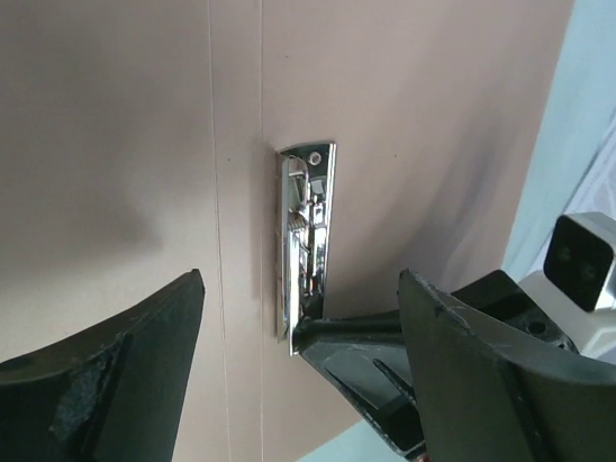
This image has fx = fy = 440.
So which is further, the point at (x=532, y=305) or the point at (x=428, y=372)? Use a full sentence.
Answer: From the camera's viewpoint, the farther of the point at (x=532, y=305) and the point at (x=428, y=372) is the point at (x=532, y=305).
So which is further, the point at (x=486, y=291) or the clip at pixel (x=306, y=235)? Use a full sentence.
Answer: From the camera's viewpoint, the farther of the point at (x=486, y=291) and the clip at pixel (x=306, y=235) is the point at (x=486, y=291).
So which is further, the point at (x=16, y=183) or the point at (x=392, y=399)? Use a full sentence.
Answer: From the camera's viewpoint, the farther of the point at (x=16, y=183) and the point at (x=392, y=399) is the point at (x=392, y=399).
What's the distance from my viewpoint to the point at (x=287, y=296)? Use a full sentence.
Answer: Along the camera's viewing axis, the point at (x=287, y=296) is 205 mm out.
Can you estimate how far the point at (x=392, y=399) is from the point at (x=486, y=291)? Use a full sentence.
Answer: In the real scene, the point at (x=486, y=291) and the point at (x=392, y=399) are separated by 82 mm, point to point.
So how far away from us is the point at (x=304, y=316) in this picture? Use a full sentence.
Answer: The z-distance from the camera to the point at (x=304, y=316) is 218 mm.
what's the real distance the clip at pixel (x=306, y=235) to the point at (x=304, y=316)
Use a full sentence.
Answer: As the crow flies, the clip at pixel (x=306, y=235) to the point at (x=304, y=316) is 45 mm.
